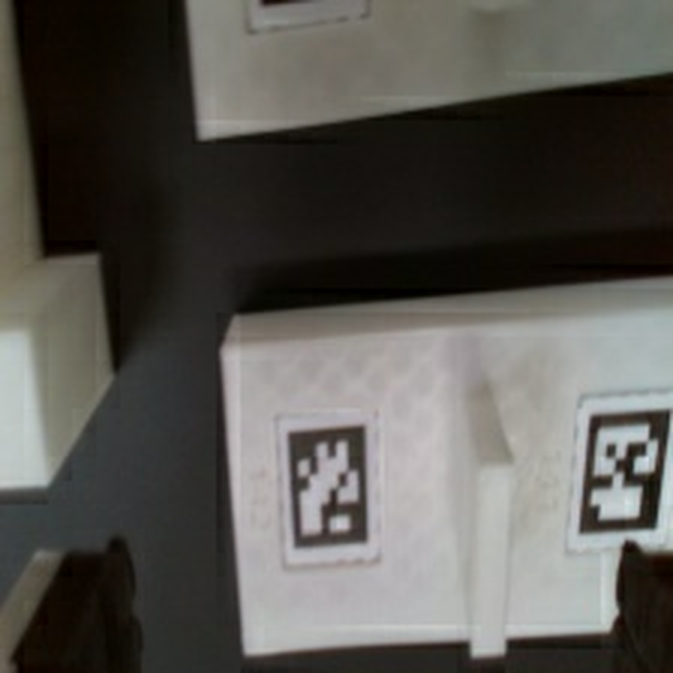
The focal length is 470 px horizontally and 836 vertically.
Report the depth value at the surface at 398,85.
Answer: Maybe 101 mm.
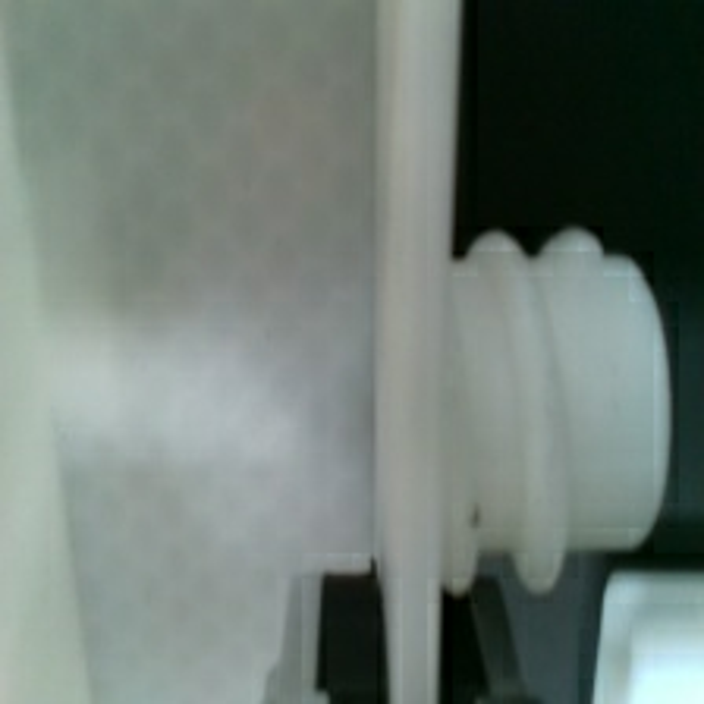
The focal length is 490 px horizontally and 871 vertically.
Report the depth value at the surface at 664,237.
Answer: Maybe 88 mm.
